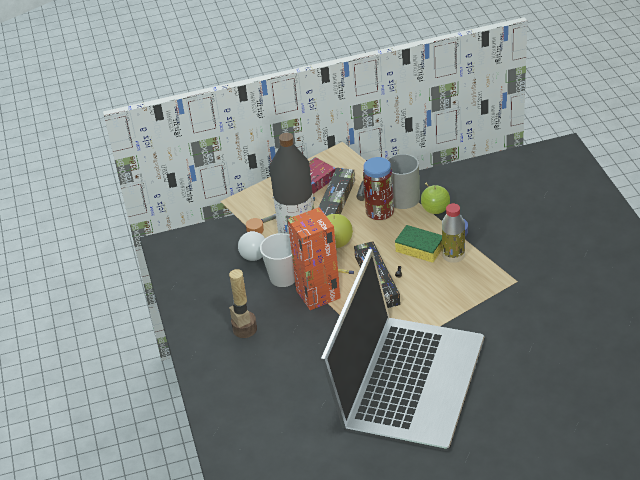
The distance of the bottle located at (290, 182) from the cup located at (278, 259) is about 0.17 meters.
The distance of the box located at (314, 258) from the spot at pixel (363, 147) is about 0.84 meters.
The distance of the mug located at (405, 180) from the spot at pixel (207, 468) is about 0.86 meters.
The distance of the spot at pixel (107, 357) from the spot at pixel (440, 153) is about 1.16 meters.
